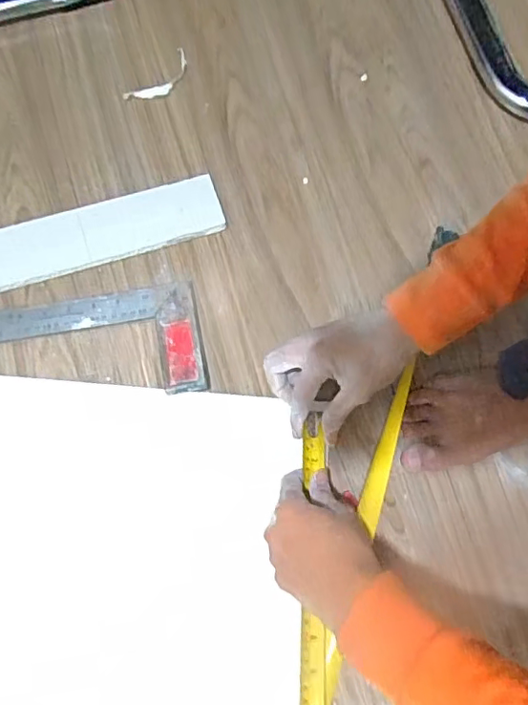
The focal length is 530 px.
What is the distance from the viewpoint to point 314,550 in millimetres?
379

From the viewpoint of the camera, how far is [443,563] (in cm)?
50.2

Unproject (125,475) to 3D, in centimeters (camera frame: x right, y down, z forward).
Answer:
(-14.6, 13.2, 55.2)

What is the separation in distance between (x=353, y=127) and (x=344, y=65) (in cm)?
8.6

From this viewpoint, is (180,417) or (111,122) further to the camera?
(111,122)

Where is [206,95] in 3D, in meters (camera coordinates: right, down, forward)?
(-0.065, -0.290, 0.658)

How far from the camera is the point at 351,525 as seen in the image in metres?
0.391

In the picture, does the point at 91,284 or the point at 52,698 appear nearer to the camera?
the point at 52,698

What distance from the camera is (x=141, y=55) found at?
0.692m

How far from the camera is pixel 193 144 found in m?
0.641

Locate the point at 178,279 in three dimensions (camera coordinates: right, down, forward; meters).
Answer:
(-0.091, -0.074, 0.585)

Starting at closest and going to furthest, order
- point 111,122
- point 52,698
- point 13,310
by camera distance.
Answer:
point 52,698 < point 13,310 < point 111,122

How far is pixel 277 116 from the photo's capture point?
25.53 inches

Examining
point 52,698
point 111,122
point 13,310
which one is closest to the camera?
point 52,698

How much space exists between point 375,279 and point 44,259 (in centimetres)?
35.0

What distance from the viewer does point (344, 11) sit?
0.698 m

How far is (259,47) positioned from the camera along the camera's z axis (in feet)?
2.188

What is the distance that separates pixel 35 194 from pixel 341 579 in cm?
51.6

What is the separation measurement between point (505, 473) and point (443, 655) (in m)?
0.279

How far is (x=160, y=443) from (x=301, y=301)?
0.212m

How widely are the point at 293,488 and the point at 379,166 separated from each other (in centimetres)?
39.2

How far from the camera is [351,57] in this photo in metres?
0.685

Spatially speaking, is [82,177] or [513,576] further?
[82,177]
